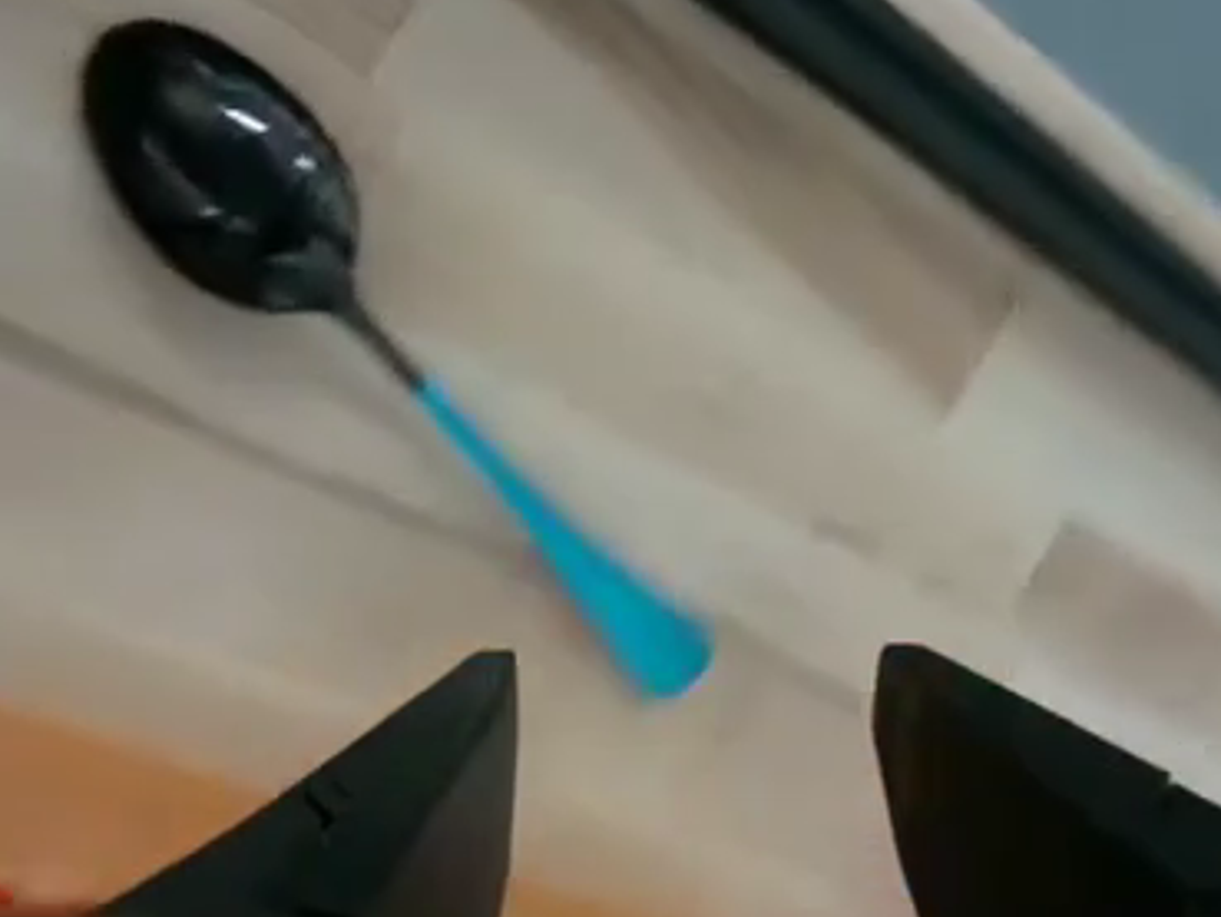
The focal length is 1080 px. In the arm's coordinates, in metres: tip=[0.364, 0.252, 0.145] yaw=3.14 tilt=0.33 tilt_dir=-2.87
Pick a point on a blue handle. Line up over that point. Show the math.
Blue handle: at (656, 643)
Where the gripper would land: (438, 421)
Error right in the picture ≈ 0.054 m
Error up in the picture ≈ -0.062 m
Picture right, in the arm's axes = (cos(yaw), sin(yaw)) = (cos(3.14), sin(3.14)) = (-1.000, 0.002)
Picture up, in the arm's axes = (-sin(yaw), cos(yaw)) = (-0.002, -1.000)
Move = error right × picture right + error up × picture up = 0.054 × (-1.000, 0.002) + (-0.062) × (-0.002, -1.000) = (-0.054, 0.062) m
Goal = tip + move = (0.364, 0.252) + (-0.054, 0.062) = (0.310, 0.314) m
Length of the move = √((-0.054)² + 0.062²) = 0.082 m
Lined up before the move (within 0.02 m)? 0.082 ≥ 0.02, so no
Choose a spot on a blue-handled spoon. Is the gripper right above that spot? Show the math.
Blue-handled spoon: at (223, 167)
Where the gripper would land: (438, 421)
Error right in the picture ≈ -0.043 m
Error up in the picture ≈ 0.057 m
Picture right, in the arm's axes = (cos(yaw), sin(yaw)) = (cos(3.14), sin(3.14)) = (-1.000, 0.002)
Picture up, in the arm's axes = (-sin(yaw), cos(yaw)) = (-0.002, -1.000)
Move = error right × picture right + error up × picture up = -0.043 × (-1.000, 0.002) + 0.057 × (-0.002, -1.000) = (0.043, -0.057) m
Goal = tip + move = (0.364, 0.252) + (0.043, -0.057) = (0.407, 0.195) m
Length of the move = √(0.043² + (-0.057)²) = 0.071 m
Lined up (within 0.02 m)? 0.071 ≥ 0.02, so no
